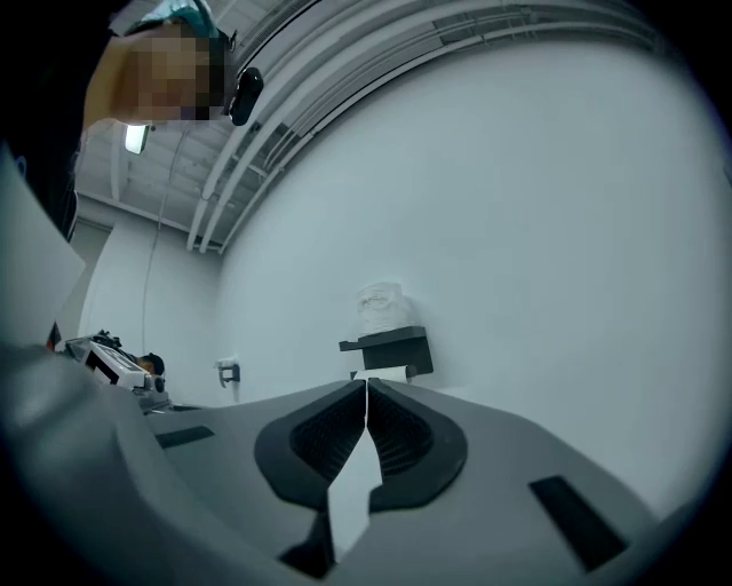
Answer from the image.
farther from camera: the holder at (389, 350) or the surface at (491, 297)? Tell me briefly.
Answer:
The holder at (389, 350), I'd say.
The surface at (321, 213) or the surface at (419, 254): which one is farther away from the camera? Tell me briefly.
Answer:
The surface at (321, 213) is deeper.
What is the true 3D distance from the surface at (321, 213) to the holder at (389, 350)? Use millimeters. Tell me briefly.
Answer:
About 618 mm apart.
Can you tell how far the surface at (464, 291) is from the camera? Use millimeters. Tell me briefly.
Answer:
326 mm from the camera.
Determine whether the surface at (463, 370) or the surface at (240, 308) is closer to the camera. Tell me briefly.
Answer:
The surface at (463, 370) is closer to the camera.
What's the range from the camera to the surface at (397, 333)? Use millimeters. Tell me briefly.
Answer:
Close to 295 mm.
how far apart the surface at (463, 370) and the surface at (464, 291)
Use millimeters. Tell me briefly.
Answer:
Looks like 158 mm.
